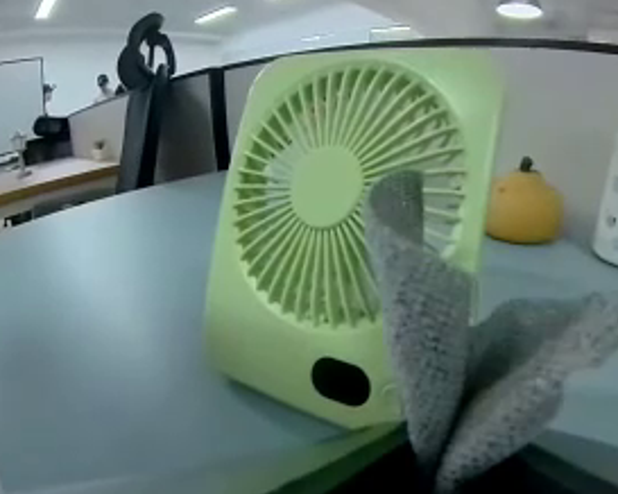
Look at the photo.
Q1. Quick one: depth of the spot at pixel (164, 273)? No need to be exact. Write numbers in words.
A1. Thirty-four centimetres

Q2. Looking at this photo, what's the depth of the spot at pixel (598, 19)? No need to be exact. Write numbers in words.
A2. Three hundred thirty-seven centimetres

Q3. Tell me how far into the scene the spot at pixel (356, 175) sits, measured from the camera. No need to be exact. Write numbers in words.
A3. Fourteen centimetres

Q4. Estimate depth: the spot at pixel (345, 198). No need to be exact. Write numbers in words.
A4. Fourteen centimetres

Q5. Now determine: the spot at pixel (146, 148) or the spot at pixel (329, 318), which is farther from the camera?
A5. The spot at pixel (146, 148)

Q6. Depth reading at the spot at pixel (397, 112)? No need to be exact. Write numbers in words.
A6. Thirteen centimetres

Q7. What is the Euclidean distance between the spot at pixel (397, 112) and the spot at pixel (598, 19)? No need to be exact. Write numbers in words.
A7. Six hundred thirty-six centimetres

